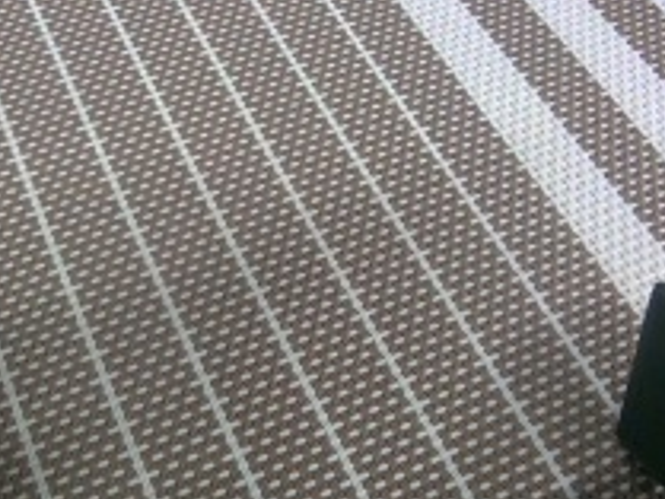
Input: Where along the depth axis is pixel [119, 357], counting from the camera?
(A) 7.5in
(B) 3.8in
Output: B
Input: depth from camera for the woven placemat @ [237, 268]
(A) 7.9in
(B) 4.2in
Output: B
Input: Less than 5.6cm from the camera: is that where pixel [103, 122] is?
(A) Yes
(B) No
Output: B
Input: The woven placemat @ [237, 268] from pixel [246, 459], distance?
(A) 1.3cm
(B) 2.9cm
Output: B
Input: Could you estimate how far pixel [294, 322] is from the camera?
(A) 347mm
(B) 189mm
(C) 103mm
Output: C
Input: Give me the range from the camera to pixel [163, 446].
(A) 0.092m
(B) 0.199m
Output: A
